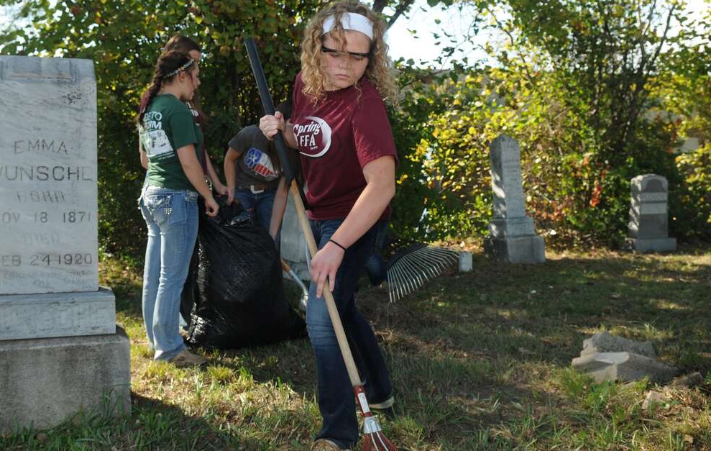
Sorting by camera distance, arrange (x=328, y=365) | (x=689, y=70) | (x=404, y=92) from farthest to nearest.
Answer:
(x=689, y=70) > (x=404, y=92) > (x=328, y=365)

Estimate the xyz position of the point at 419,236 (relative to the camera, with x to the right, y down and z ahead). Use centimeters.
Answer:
(71, 12, 816)

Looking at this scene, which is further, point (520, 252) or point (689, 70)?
point (689, 70)

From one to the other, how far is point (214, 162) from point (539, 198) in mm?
6486

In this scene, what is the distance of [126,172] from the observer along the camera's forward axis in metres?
7.93

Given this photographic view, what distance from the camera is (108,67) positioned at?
657 cm

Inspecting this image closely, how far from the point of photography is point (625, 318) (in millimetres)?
5729

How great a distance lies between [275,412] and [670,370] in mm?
2075

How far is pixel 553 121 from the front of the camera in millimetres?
11893

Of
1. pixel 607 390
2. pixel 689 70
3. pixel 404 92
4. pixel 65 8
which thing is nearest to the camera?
pixel 607 390

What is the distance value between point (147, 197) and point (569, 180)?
881 centimetres

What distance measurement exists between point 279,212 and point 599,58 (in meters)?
8.36

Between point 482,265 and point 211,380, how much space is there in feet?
19.7

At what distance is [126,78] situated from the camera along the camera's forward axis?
272 inches

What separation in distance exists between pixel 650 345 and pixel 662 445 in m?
1.45

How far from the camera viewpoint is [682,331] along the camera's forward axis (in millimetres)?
5115

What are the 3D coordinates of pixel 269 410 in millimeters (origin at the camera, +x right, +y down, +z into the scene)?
(-394, 843, 3320)

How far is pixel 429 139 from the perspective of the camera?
340 inches

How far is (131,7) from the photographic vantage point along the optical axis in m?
6.61

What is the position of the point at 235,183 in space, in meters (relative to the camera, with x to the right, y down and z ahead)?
(-0.82, -0.29, 5.01)

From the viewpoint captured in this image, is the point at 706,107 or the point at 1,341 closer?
the point at 1,341

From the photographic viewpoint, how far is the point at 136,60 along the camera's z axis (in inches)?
274

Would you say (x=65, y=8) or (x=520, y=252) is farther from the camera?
(x=520, y=252)
